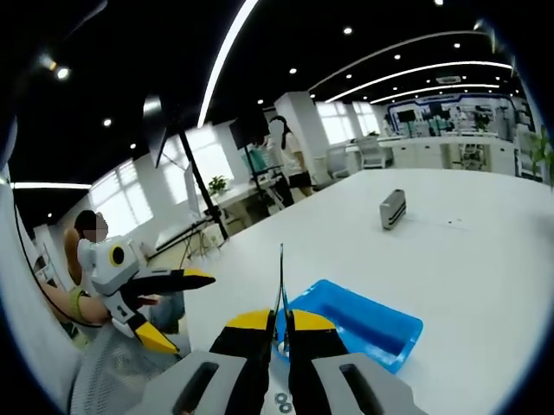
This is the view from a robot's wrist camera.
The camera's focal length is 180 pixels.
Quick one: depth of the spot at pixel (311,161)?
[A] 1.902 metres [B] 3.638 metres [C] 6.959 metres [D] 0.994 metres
B
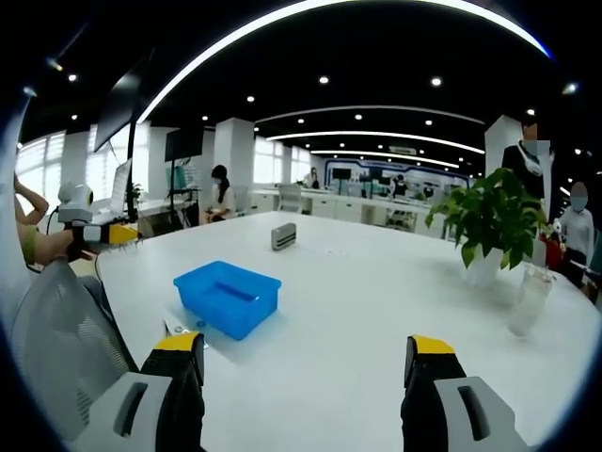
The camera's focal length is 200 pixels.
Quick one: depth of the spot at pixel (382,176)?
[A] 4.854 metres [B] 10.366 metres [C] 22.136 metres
A
